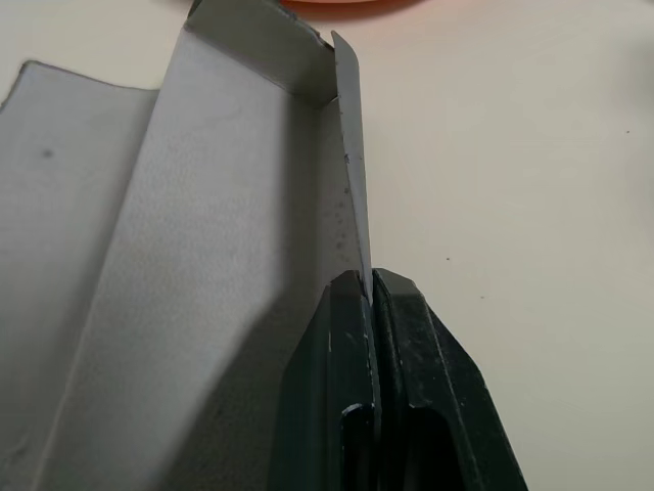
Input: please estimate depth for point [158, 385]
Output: Approximately 8.1 centimetres
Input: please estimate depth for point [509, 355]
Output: Approximately 10.5 centimetres
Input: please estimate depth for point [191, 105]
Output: Approximately 12.2 centimetres
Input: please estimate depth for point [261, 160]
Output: Approximately 12.3 centimetres
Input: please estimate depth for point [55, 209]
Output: Approximately 10.0 centimetres
